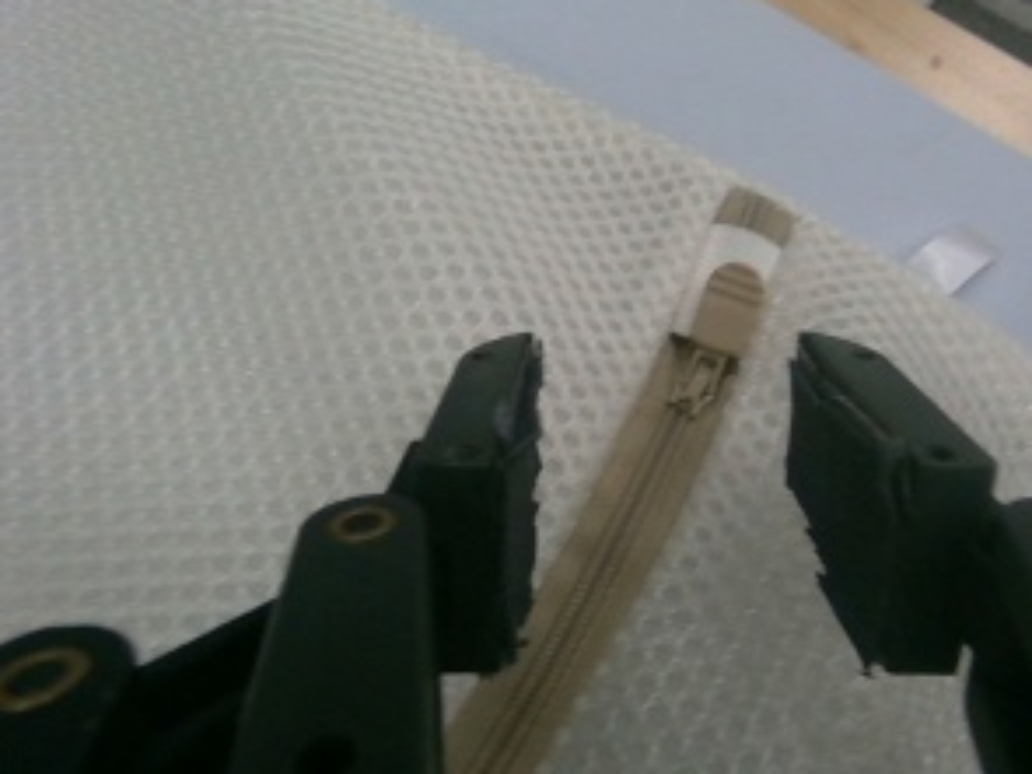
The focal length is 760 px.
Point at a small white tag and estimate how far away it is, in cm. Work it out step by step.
Pixel: (949, 257)
Endpoints: (930, 238), (970, 277)
Size in the image = sqrt((970 - 930)^2 + (277 - 238)^2) = 56 px
True size ≈ 1.1 cm
Distance = focal length * true size / size in the image = 760 * 1.1 / 56 = 14.9 cm
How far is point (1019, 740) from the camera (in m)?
0.063
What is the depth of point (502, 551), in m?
0.071
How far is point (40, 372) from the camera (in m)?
0.115
